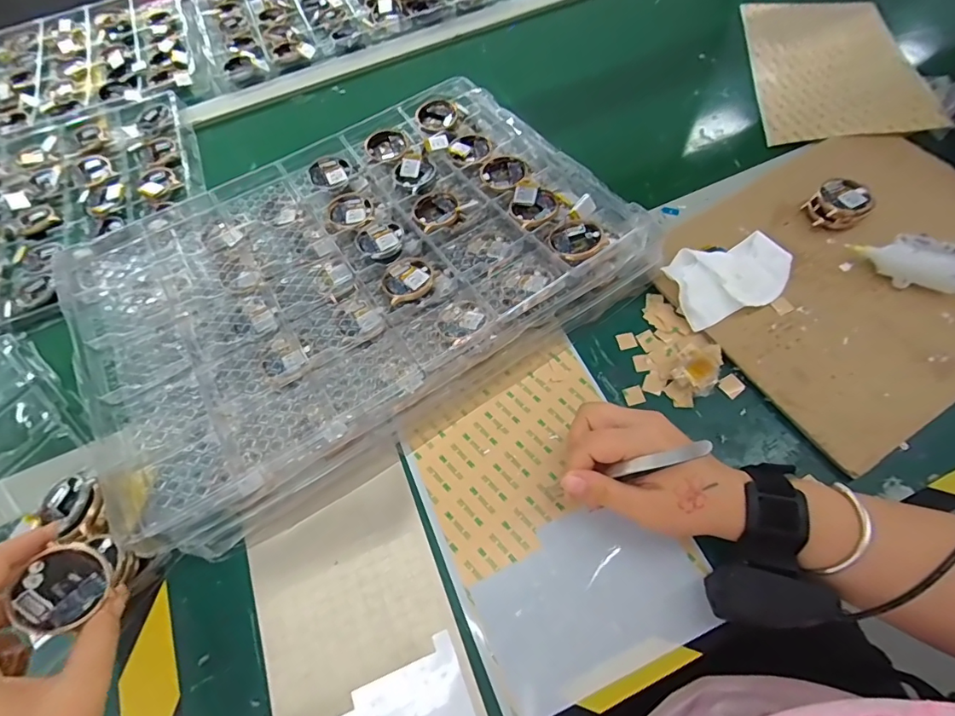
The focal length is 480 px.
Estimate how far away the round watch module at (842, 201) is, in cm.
44.6
